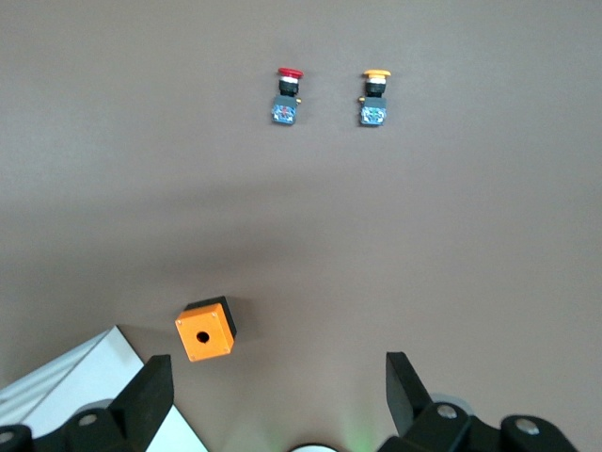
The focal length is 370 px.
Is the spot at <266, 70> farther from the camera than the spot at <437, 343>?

No.

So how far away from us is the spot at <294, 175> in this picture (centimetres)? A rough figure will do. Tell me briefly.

About 59 cm from the camera.

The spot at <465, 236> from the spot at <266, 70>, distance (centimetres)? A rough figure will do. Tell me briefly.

~42 cm

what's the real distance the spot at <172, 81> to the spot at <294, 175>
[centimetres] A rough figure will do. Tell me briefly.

Approximately 24 cm.

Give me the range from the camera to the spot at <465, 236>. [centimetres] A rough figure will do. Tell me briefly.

Roughly 61 cm.

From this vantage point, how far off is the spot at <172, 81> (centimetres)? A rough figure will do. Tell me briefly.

It's about 56 cm away.

